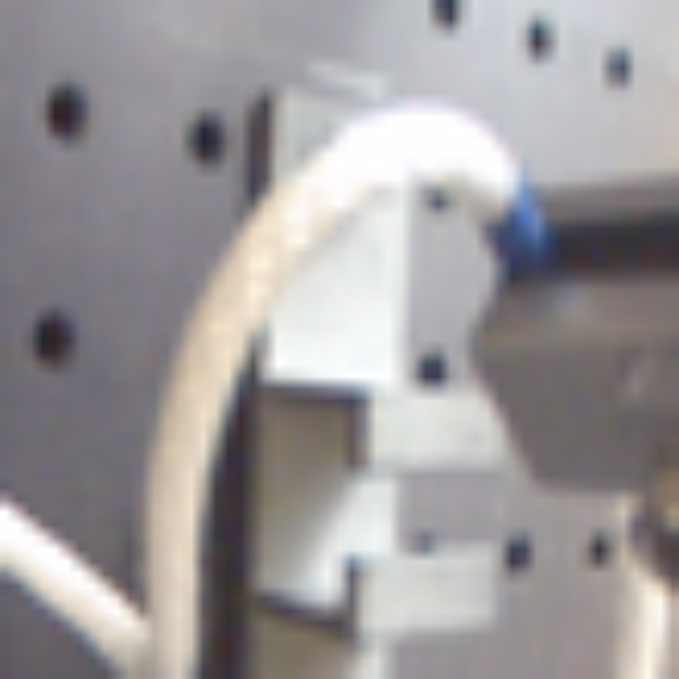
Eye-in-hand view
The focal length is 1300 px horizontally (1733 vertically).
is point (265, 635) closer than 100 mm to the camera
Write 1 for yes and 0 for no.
0
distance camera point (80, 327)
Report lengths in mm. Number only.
184
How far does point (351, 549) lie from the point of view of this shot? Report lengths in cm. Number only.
21.2
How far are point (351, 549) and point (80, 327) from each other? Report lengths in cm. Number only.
5.5
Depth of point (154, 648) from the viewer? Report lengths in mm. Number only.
168
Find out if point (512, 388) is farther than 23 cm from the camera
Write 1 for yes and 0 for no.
0
